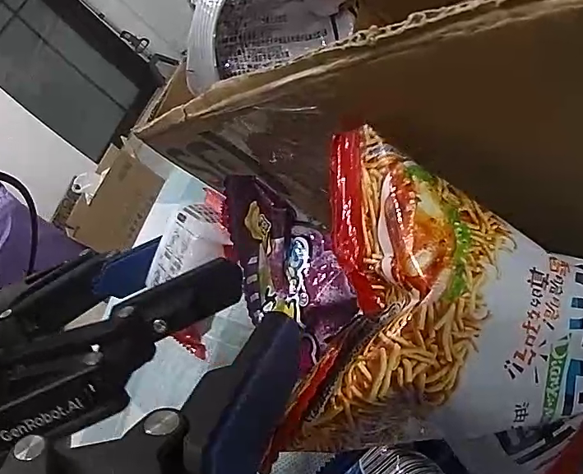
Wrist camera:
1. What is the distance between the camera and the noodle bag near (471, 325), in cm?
9.5cm
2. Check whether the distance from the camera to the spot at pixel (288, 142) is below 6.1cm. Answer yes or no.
No
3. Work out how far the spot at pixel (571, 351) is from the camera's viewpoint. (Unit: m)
0.098m
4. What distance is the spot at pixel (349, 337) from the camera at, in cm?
10.7cm
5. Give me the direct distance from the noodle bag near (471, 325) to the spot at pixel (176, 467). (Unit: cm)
6.2cm
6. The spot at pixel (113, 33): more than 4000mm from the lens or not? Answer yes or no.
No
